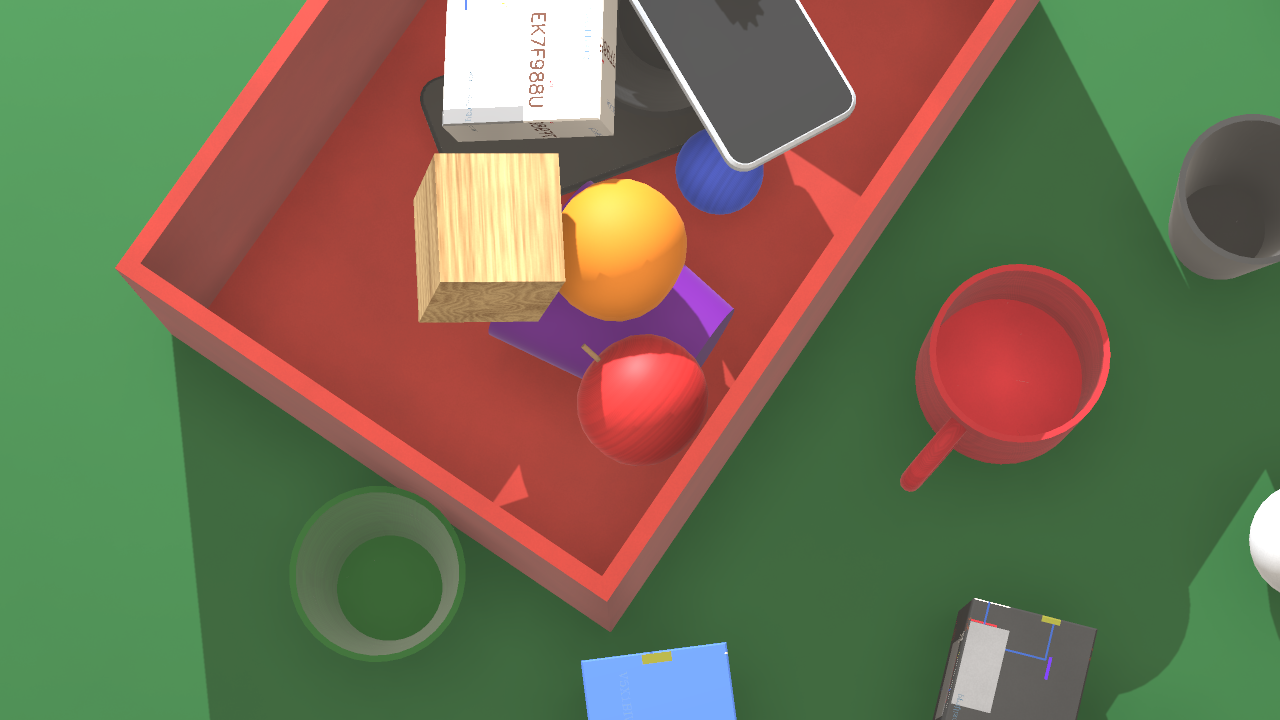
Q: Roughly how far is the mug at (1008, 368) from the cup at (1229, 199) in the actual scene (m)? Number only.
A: 0.14
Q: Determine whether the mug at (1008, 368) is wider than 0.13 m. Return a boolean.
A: false
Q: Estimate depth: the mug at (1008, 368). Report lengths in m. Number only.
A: 1.55
